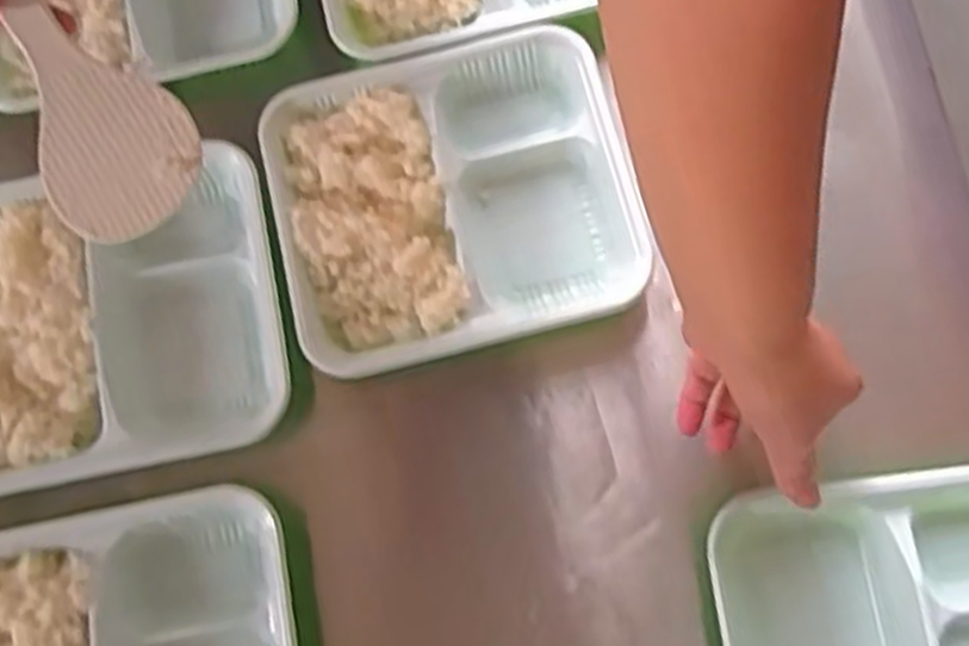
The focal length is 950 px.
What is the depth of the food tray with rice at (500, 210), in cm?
59.9
